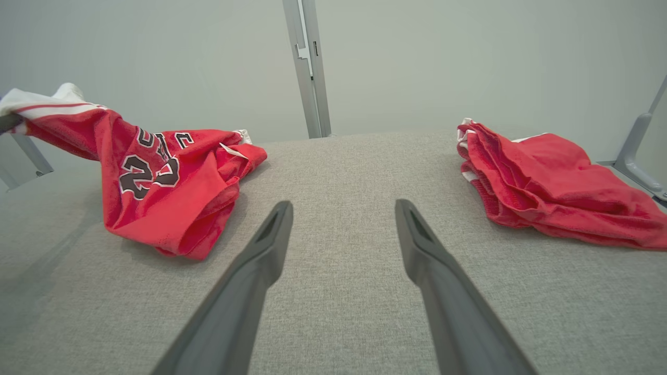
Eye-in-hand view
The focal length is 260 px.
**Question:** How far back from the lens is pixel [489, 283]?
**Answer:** Close to 19.7cm.

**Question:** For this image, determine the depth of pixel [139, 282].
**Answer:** It's about 23.1cm away.

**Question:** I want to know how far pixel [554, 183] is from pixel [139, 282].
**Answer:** My estimate is 39.4cm.

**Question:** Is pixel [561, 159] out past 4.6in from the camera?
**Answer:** yep

